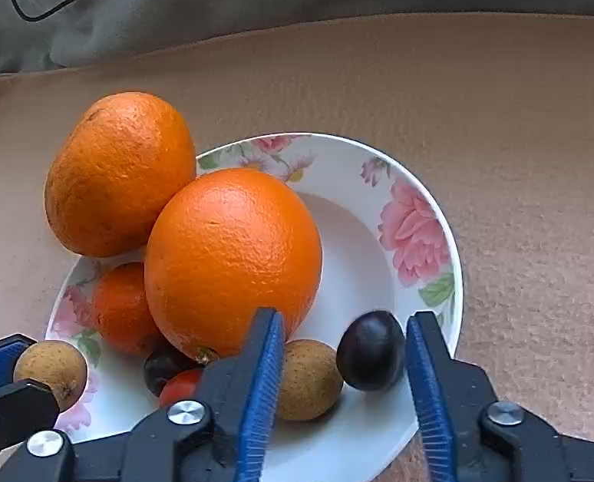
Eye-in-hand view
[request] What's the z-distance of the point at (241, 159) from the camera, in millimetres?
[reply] ~228 mm
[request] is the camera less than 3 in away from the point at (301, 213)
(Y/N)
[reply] N
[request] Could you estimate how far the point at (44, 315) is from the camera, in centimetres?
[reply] ~24.7 cm
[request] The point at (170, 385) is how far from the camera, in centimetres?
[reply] ~15.8 cm
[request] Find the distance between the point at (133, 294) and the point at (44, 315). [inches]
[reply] ~4.2 in
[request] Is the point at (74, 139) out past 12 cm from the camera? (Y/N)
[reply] Y
